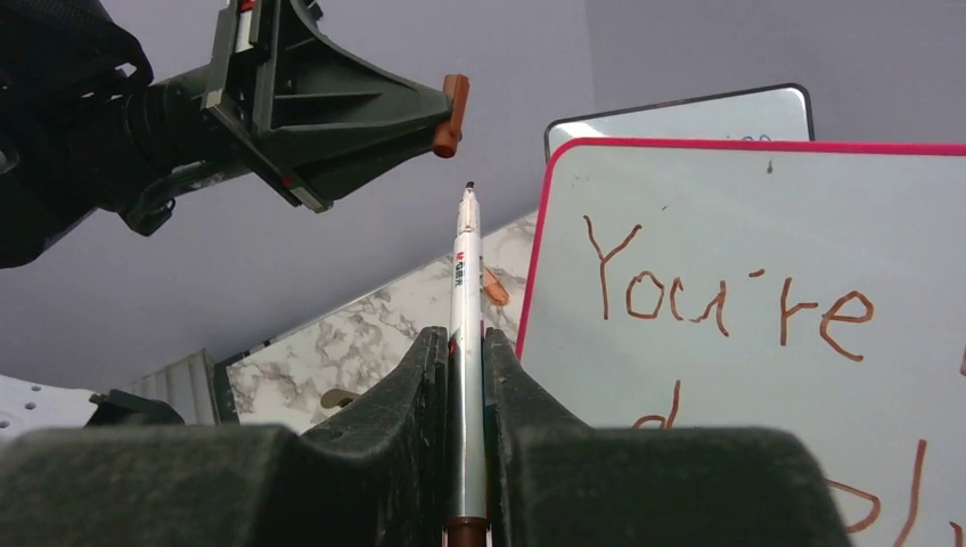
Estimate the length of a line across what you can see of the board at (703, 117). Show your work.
Real size ~ 29.3 cm
Endpoints: (547, 129), (810, 110)
Size in the image = sqrt((810 - 547)**2 + (129 - 110)**2) = 264 px
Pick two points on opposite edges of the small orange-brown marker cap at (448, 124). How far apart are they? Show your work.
Real size ~ 3.9 cm
Endpoints: (443, 157), (458, 74)
Size in the image = sqrt((458 - 443)**2 + (157 - 74)**2) = 84 px
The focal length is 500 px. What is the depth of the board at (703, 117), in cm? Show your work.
Distance = focal length * real size / size in the image = 500 * 29.3 / 264 = 55.5 cm
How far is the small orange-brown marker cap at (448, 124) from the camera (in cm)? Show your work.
Distance = focal length * real size / size in the image = 500 * 3.9 / 84 = 23.2 cm
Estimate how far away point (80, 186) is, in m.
0.254
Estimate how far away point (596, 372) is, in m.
0.330
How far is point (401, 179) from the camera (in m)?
0.739
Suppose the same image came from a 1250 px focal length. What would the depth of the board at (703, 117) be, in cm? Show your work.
Distance = focal length * real size / size in the image = 1250 * 29.3 / 264 = 138.7 cm
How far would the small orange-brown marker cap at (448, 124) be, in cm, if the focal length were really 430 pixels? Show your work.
Distance = focal length * real size / size in the image = 430 * 3.9 / 84 = 20.0 cm
